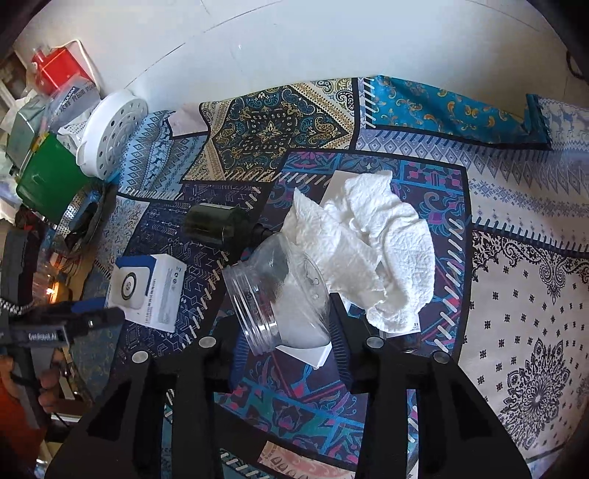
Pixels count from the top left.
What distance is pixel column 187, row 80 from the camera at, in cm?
Roughly 27.4 cm
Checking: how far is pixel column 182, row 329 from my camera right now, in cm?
Roughly 19.2 cm
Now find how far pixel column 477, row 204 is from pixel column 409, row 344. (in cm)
Roughly 14.3 cm
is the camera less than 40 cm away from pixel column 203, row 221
Yes
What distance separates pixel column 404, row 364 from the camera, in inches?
Roughly 2.5 in
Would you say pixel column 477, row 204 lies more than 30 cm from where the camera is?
No
